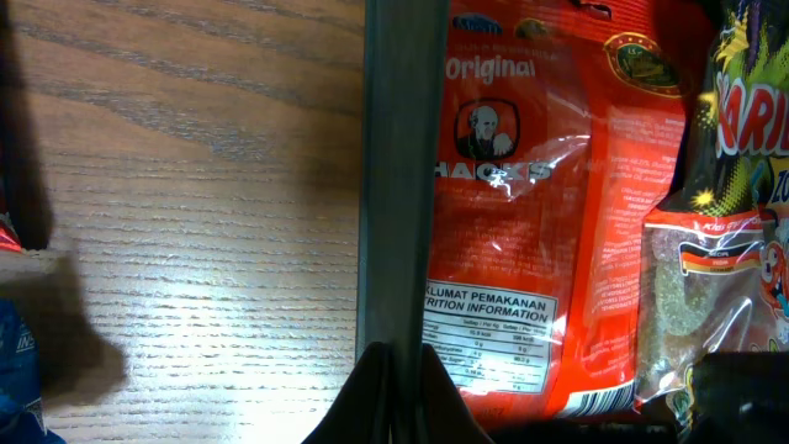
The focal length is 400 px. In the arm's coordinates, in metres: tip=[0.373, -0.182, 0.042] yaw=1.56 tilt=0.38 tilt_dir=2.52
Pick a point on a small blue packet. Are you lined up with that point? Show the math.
Small blue packet: at (20, 343)
Going straight down, the gripper lands at: (371, 316)
Offset right in the picture ≈ -0.100 m
Offset up in the picture ≈ -0.005 m
Picture right, in the arm's axes = (cos(yaw), sin(yaw)) = (cos(1.56), sin(1.56)) = (0.011, 1.000)
Picture up, in the arm's axes = (-sin(yaw), cos(yaw)) = (-1.000, 0.011)
Move = offset right * picture right + offset up * picture up = -0.100 * (0.011, 1.000) + (-0.005) * (-1.000, 0.011) = (0.004, -0.100) m
Goal = tip + move = (0.373, -0.182) + (0.004, -0.100) = (0.377, -0.282) m
Length of the move = sqrt(0.004^2 + (-0.100)^2) = 0.100 m
Lined up (within 0.02 m)? 0.100 >= 0.02, so no
